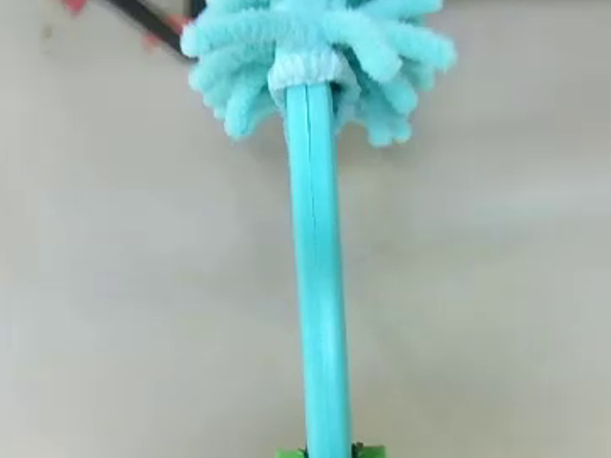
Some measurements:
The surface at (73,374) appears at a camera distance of 10.9 inches.
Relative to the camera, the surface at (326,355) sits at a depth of 5.1 inches.
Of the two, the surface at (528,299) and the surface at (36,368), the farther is the surface at (36,368).
